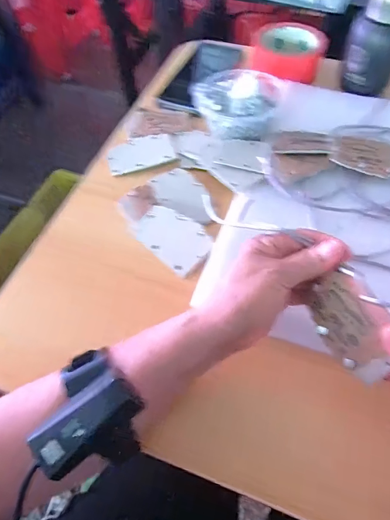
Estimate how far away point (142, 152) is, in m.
0.468
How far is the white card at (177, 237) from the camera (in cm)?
40.1
